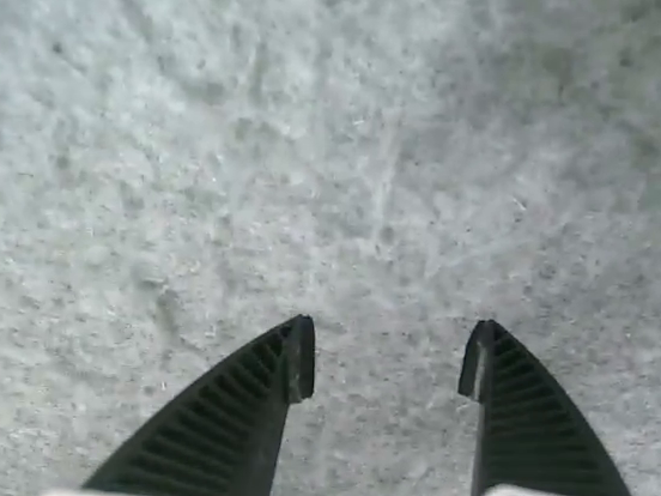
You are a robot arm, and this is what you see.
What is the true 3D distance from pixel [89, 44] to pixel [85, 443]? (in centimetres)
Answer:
17.7cm or so.
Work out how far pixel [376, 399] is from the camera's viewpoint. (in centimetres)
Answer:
Looks like 21.1cm.
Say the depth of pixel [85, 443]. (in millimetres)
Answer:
Around 244mm.
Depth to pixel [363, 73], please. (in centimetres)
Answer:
Roughly 14.3cm from the viewpoint.
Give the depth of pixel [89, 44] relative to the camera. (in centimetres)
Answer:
Pixel [89, 44] sits about 14.6cm away.
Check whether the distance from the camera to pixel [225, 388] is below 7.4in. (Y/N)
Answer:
Y
